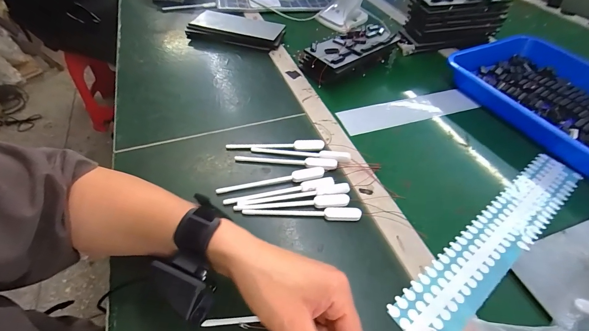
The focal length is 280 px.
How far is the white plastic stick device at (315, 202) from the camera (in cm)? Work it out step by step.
Edges: (234, 208), (350, 199)
True size ~ 14.7 cm
Size in pixels = sqrt((350 - 234)**2 + (208 - 199)**2) = 116 px
Distance = focal length * true size / size in pixels = 280 * 14.7 / 116 = 35.5 cm
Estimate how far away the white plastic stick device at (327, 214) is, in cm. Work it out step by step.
Edges: (243, 214), (362, 214)
True size ~ 14.8 cm
Size in pixels = 362 - 243 = 119 px
Distance = focal length * true size / size in pixels = 280 * 14.8 / 119 = 34.8 cm
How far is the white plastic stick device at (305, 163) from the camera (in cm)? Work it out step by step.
Edges: (235, 156), (337, 166)
True size ~ 14.8 cm
Size in pixels = sqrt((337 - 235)**2 + (166 - 156)**2) = 102 px
Distance = focal length * true size / size in pixels = 280 * 14.8 / 102 = 40.6 cm
